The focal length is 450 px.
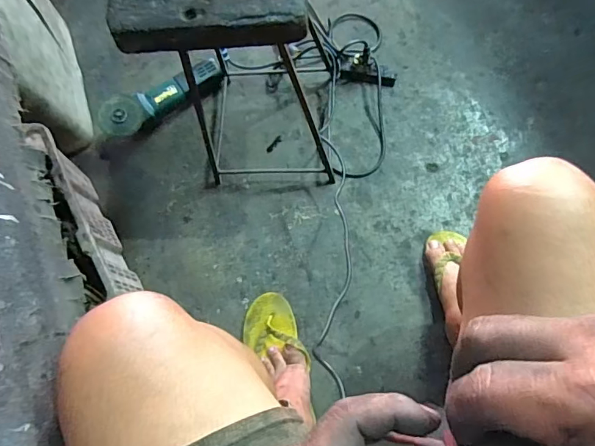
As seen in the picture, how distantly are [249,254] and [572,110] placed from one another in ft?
2.560

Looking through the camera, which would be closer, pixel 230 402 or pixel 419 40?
pixel 230 402

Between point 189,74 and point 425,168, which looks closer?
point 189,74

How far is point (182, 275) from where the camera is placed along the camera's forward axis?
955 mm

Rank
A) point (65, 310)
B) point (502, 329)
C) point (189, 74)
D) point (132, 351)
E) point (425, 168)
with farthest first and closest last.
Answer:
point (425, 168), point (189, 74), point (65, 310), point (132, 351), point (502, 329)

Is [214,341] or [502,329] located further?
[214,341]

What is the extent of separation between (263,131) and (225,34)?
0.482 metres

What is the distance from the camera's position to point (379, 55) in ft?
3.419

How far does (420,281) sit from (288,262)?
0.884ft

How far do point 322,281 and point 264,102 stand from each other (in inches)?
16.99

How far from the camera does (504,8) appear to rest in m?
1.058

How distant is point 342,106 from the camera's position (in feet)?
3.337

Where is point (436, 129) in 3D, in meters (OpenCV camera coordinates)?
(0.307, -0.208, 0.985)

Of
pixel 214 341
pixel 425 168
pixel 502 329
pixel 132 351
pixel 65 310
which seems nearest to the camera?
pixel 502 329

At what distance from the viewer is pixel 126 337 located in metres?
0.355

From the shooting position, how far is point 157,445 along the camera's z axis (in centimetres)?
33.6

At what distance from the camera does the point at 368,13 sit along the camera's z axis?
3.537 ft

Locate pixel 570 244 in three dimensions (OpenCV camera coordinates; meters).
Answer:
(0.233, 0.018, 0.381)

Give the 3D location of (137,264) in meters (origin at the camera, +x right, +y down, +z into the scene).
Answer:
(-0.335, 0.086, 0.968)

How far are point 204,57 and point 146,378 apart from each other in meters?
0.847

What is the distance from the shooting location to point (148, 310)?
0.371m

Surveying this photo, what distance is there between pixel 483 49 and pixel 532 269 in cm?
81.1

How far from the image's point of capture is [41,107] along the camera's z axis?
0.846 m
